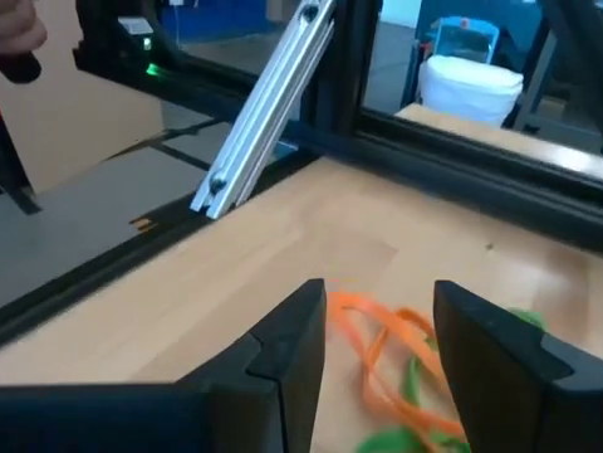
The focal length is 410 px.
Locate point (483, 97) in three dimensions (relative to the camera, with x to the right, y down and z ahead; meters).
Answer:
(0.768, -0.544, 1.652)

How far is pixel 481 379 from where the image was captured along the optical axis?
0.238 ft

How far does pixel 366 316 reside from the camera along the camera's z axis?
17.2cm

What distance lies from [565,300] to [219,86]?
0.325 meters

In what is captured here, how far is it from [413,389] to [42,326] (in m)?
0.138

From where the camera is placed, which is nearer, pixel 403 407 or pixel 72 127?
pixel 403 407

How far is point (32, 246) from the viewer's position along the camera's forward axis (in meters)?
1.547

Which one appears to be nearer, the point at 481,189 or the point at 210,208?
the point at 210,208

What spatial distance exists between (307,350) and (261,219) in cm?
15.3

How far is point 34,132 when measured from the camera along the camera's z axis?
5.991 ft

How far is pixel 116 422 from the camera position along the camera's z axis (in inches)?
1.45

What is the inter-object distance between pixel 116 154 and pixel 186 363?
2301 millimetres

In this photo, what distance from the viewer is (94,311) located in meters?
0.166

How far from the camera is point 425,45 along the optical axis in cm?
208.2

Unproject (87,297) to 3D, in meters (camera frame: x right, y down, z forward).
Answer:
(-0.086, 0.029, 0.173)

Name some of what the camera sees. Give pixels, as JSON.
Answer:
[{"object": "orange band", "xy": [369, 330]}, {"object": "green band", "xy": [415, 376]}]

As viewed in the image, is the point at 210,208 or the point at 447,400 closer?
the point at 447,400

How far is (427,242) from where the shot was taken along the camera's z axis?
225 millimetres
